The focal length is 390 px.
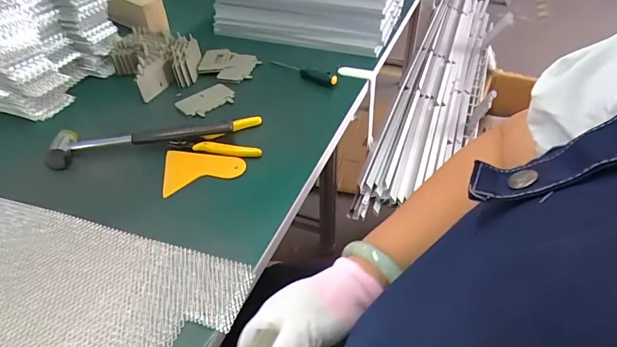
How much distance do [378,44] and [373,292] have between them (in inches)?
18.68

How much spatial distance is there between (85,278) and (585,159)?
1.351 feet

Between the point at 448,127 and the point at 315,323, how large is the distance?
2.017ft

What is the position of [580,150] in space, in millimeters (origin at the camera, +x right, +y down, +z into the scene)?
(127, -11, 183)

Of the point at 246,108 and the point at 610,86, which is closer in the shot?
the point at 610,86

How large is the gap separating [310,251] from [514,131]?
912mm

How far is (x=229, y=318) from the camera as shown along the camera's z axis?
1.151 feet

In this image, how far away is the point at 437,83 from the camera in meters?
0.891

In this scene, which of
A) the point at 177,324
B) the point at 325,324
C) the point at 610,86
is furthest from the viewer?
the point at 177,324

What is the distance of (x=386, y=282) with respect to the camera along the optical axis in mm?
321

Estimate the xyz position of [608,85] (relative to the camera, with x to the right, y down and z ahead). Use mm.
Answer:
(175, -51, 228)

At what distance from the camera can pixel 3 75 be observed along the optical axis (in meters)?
0.540

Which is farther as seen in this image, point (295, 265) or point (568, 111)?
point (295, 265)

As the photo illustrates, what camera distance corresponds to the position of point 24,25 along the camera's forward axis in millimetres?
635

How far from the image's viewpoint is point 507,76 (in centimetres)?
103.5

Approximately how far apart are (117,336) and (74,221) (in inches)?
5.79

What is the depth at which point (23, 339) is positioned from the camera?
0.342 metres

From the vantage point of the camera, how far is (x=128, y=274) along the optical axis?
14.85 inches

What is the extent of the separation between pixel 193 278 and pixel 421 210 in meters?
0.222

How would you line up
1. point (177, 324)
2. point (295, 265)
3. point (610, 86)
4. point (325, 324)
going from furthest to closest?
point (295, 265) > point (177, 324) > point (325, 324) > point (610, 86)

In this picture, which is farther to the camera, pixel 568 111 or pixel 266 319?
pixel 266 319

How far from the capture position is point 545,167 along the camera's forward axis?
194 mm

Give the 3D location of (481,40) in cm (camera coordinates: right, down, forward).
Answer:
(48.8, -37.6, 110.5)
